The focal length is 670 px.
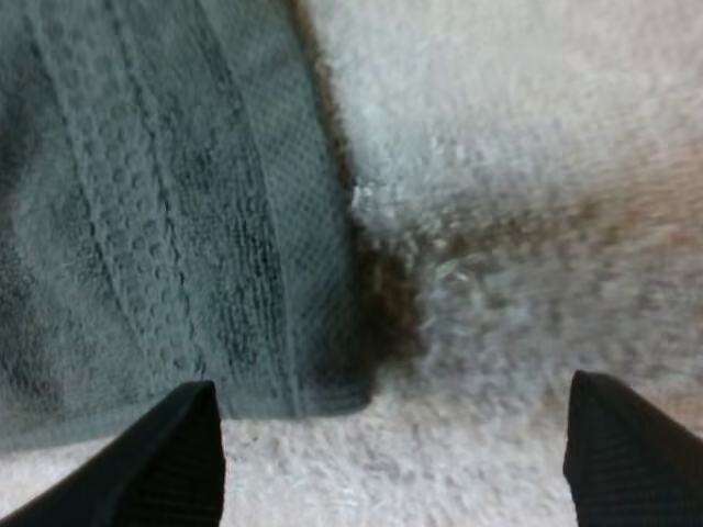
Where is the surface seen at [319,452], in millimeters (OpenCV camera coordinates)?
(-10, 44, 163)

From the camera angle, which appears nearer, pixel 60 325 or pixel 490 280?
pixel 490 280

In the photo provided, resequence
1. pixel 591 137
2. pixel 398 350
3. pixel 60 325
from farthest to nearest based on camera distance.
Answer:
pixel 60 325 > pixel 398 350 > pixel 591 137

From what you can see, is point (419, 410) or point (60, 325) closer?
point (419, 410)

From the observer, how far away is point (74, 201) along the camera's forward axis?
0.18 metres

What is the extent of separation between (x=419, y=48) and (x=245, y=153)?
0.149 ft

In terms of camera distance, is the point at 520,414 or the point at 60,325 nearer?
the point at 520,414

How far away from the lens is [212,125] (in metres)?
0.15

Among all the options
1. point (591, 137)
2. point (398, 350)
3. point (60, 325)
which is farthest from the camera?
point (60, 325)

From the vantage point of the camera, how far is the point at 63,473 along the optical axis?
0.21 metres

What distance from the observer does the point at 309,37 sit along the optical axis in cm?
14.1

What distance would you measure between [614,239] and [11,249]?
0.540ft

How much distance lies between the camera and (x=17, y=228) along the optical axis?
0.19m

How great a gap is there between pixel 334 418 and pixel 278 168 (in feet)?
0.20

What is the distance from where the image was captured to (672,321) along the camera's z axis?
120mm

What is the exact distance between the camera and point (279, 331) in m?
0.16

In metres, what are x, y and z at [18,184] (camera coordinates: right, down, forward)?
(-0.096, -0.025, 0.189)

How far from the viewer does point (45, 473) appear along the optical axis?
0.22 metres

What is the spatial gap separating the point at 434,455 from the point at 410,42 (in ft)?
0.29

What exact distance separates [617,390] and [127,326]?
12.9 centimetres

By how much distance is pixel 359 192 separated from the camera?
14.3 cm

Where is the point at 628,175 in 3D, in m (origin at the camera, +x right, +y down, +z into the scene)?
(0.048, -0.017, 0.119)
